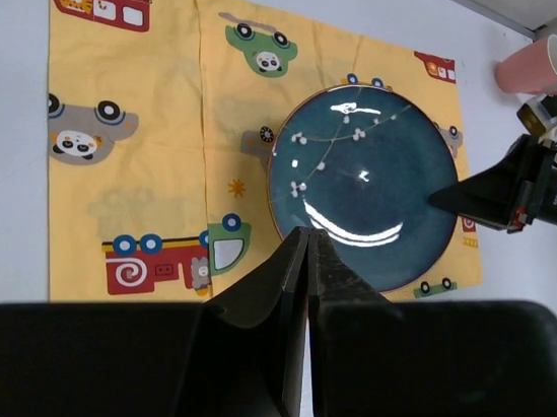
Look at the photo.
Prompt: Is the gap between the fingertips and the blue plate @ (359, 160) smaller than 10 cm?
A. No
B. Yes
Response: A.

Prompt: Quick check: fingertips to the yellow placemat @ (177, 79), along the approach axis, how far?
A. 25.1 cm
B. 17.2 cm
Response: A.

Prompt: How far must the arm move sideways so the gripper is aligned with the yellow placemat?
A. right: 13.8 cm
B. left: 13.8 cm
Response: B.

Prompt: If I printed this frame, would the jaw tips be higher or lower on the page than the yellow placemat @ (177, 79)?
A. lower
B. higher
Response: A.

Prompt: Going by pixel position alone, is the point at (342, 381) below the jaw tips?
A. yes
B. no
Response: A.

